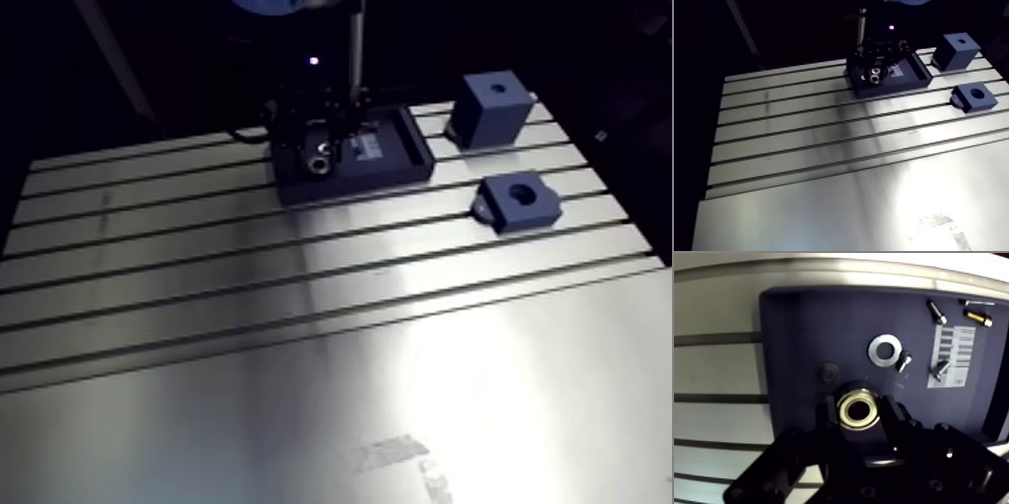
* **depth to the surface at (792,322):** 16.3 centimeters
* **depth reading for the short screw at (905,360):** 17.6 centimeters
* **line length the bearing at (858,408) to the tray at (792,325):** 7.3 centimeters
* **the brass-coloured bolt at (978,318) depth estimate:** 16.7 centimeters
* **estimated 3D distance, the flat washer at (884,350) to the brass-coloured bolt at (978,318):** 7.7 centimeters
